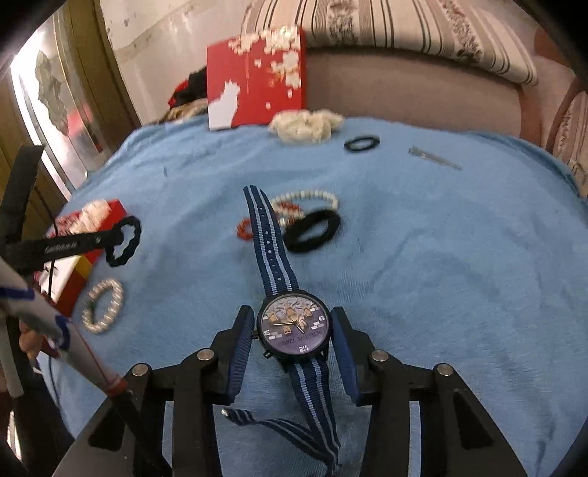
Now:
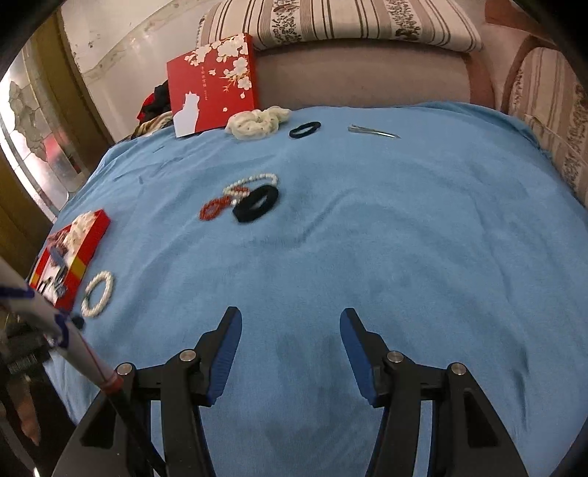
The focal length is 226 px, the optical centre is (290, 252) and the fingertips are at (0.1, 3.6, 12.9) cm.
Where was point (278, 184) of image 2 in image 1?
[339, 209]
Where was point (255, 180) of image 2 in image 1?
[308, 198]
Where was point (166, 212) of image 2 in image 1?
[193, 218]
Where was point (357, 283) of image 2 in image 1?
[427, 349]
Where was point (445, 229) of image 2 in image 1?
[510, 291]
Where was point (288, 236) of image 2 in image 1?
[352, 281]
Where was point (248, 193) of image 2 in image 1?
[302, 215]
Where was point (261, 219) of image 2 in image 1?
[318, 252]
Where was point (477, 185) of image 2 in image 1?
[535, 240]
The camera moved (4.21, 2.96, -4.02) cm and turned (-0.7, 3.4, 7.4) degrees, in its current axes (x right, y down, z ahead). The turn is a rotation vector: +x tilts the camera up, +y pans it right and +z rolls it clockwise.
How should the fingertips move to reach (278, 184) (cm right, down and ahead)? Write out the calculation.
Same point in image 1: (339, 209)
Lens distortion: small
With the camera's turn undone = (339, 209) rotated by (0.7, -3.4, -7.4) degrees = (319, 202)
Shift in x = 319 - 278 = 41 px
Pixels from centre = 319 - 290 = 29 px
Depth = (focal length * move right - pixels from centre * move ahead) / shift = (226 * 4.21 - 29 * (-4.02)) / 41 = (951.46 - (-116.58)) / 41 = 1068.04 / 41 = 26.0 cm
Right of the camera ≈ -1.5 cm
Down from the camera ≈ -8.2 cm
From the fingertips = (right, down, depth) - fingertips = (-1.5, -8.2, 26.0) - (0.1, 3.6, 12.9) = (-1.6, -11.8, 13.1) cm
Between the fingers? no
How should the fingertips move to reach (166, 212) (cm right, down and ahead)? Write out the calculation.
Same point in image 1: (193, 218)
Lens distortion: too large to triangulate
Estimated depth ≈ 27.9 cm
Right of the camera ≈ -17.4 cm
Down from the camera ≈ -5.7 cm
From the fingertips = (right, down, depth) - fingertips = (-17.4, -5.7, 27.9) - (0.1, 3.6, 12.9) = (-17.5, -9.3, 15.0) cm
Between the fingers? no
